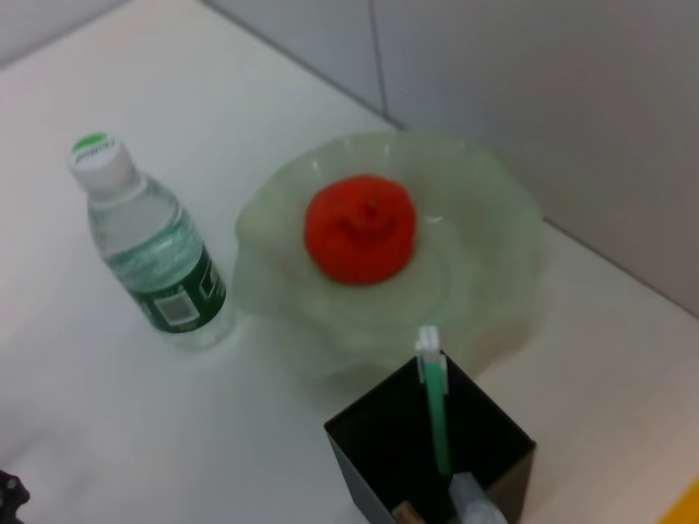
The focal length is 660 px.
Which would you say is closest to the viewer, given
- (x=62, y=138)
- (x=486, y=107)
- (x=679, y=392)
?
(x=679, y=392)

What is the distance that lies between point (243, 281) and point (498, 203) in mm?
188

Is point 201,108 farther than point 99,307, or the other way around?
point 201,108

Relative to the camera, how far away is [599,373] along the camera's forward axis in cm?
43.4

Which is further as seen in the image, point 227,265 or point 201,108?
point 201,108

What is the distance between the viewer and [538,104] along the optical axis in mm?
440

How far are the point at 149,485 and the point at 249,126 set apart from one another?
344mm

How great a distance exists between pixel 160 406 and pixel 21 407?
10.3 centimetres

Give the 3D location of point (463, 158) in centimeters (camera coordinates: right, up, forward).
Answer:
(7.9, 7.8, 49.2)

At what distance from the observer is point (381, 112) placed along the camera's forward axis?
0.613 m

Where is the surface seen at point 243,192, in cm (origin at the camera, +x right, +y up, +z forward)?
(-10.0, 6.2, 58.0)

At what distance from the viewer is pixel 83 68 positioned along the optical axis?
2.390ft

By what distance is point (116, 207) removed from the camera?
381 millimetres

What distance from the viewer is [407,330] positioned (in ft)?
1.536

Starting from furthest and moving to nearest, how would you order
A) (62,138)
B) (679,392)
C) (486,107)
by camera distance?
(62,138), (486,107), (679,392)

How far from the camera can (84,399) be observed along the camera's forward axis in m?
0.473

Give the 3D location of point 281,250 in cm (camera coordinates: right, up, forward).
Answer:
(-5.7, 1.0, 49.5)

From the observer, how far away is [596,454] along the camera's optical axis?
0.403 meters

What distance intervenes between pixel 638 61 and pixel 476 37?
0.121m

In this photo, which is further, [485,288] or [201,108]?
[201,108]

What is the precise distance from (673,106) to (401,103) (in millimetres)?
257

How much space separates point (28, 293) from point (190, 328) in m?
0.173

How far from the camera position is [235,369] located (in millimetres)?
471
